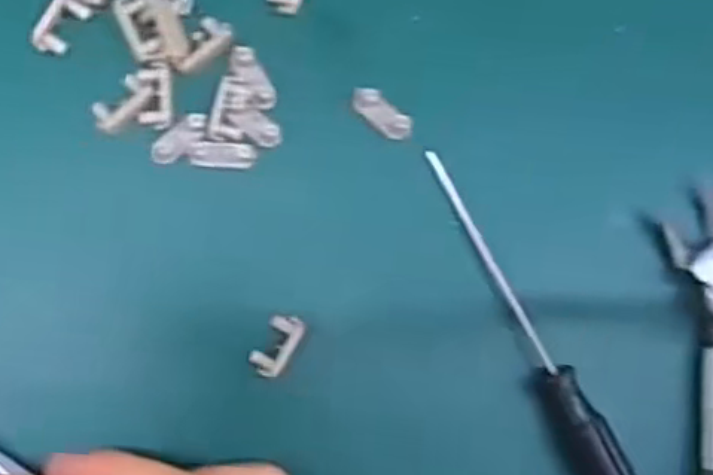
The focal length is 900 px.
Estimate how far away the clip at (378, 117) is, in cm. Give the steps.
Opposite edges: (353, 90), (410, 139)
True size ≈ 2.2 cm
Apparent size = √((410 − 353)² + (139 − 90)²) = 75 px
Distance from the camera = focal length × true size ÷ apparent size = 900 × 2.2 ÷ 75 = 26.4 cm
